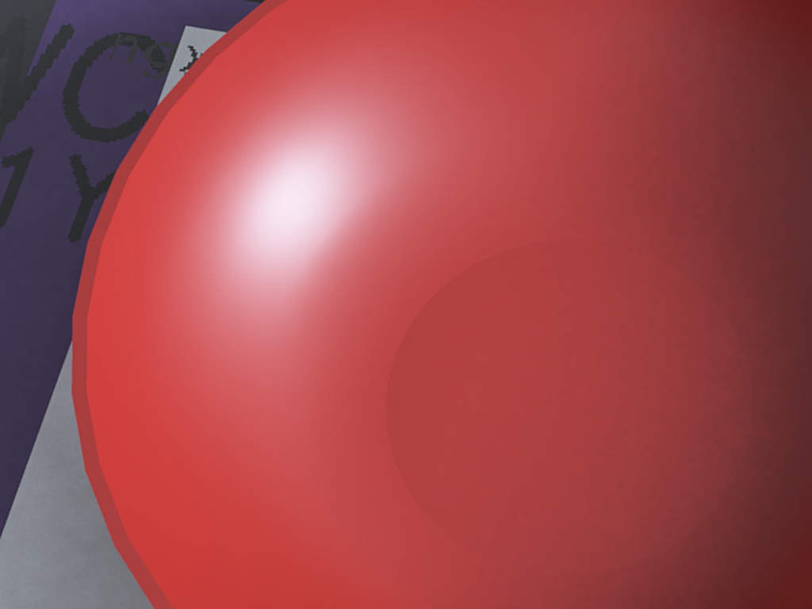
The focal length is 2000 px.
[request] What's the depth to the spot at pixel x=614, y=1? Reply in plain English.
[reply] 44.0 cm or so.
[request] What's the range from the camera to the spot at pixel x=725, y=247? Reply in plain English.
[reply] The camera is 43.9 cm from the spot at pixel x=725, y=247.
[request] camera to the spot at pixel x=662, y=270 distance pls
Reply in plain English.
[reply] About 44.0 cm.
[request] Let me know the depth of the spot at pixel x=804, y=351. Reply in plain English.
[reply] About 42.6 cm.
